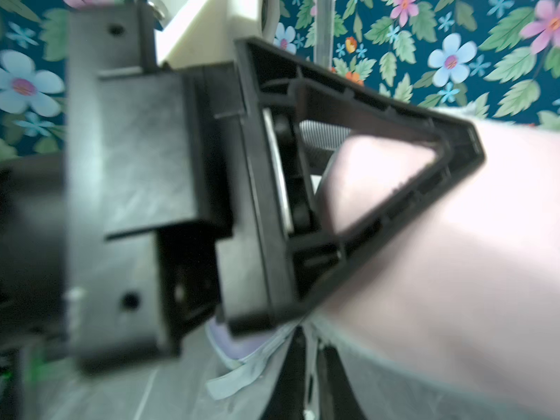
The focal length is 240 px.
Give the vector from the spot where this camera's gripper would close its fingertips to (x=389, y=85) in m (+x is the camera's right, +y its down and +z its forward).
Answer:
(0.259, -0.332, 0.449)

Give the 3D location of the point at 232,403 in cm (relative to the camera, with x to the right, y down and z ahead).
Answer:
(-4.5, 17.9, 24.3)

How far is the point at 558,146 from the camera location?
0.064 metres

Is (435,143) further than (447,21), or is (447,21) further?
(447,21)

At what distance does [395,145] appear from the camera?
0.245ft

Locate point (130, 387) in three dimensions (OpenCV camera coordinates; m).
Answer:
(-0.152, 0.171, 0.265)

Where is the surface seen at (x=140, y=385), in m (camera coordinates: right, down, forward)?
(-0.143, 0.170, 0.266)

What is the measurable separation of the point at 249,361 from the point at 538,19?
599mm

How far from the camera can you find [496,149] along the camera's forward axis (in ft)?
0.228

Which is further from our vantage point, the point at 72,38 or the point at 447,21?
the point at 447,21

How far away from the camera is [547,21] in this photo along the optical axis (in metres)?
0.307

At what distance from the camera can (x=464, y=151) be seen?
0.227 feet

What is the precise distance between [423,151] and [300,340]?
0.075 m

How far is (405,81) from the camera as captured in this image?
510 mm

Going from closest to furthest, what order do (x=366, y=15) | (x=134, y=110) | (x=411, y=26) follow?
(x=134, y=110) → (x=411, y=26) → (x=366, y=15)

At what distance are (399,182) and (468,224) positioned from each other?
0.071ft

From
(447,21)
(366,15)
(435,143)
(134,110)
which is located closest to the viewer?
(134,110)

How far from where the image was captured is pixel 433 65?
453 mm

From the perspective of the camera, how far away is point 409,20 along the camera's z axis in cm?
45.9

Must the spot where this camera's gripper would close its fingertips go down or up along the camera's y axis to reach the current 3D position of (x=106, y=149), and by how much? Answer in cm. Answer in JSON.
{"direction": "up", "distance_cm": 6.0}

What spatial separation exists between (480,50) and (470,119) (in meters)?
0.490

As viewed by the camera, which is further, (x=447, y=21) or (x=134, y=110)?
(x=447, y=21)

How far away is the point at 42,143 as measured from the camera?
45.4 centimetres

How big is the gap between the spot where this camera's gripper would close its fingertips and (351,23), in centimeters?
69.6

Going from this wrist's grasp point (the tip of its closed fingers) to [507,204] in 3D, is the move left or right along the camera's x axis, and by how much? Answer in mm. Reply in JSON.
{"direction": "right", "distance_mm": 55}

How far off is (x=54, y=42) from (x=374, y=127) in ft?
1.754

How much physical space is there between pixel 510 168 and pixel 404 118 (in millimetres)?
36
